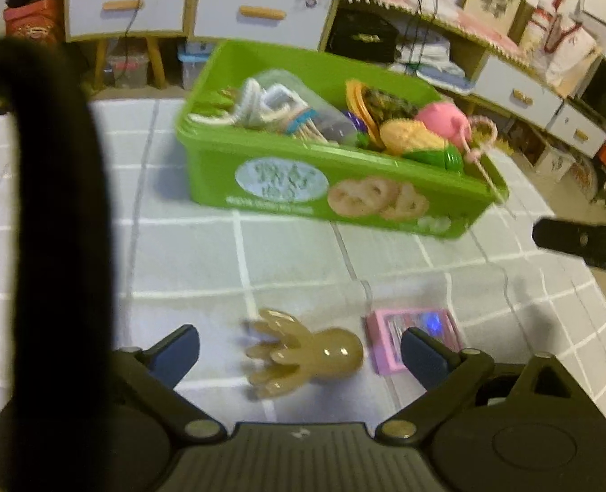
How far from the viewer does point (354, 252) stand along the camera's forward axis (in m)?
0.23

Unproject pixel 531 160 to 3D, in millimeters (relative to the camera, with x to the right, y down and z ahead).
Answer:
(1079, -409, 1273)

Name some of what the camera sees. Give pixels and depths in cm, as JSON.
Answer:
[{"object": "tan claw-shaped hair clip", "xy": [305, 353], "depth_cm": 15.4}, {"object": "green bin", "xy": [343, 192], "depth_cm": 22.5}, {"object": "checked tablecloth", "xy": [179, 259], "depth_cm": 19.9}, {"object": "small pink box", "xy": [392, 330], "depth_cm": 18.5}]

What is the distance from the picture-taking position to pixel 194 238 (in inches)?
8.32

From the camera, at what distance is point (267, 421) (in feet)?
0.50

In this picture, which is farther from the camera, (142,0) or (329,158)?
(142,0)

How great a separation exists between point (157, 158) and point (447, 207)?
235 mm

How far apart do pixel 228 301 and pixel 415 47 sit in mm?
1044

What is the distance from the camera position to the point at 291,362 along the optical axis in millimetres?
152

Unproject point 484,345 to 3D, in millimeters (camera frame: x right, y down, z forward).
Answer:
(131, 72, 209)

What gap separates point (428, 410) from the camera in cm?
6.6

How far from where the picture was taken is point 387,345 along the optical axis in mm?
177

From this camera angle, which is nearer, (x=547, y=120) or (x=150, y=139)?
(x=150, y=139)

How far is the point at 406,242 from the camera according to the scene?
25.5 centimetres

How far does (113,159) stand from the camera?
24.0cm

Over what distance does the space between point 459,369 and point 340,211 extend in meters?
0.17

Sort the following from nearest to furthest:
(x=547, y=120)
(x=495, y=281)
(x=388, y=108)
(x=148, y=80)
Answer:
(x=495, y=281) < (x=388, y=108) < (x=148, y=80) < (x=547, y=120)

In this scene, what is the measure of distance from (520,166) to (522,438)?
1529 millimetres
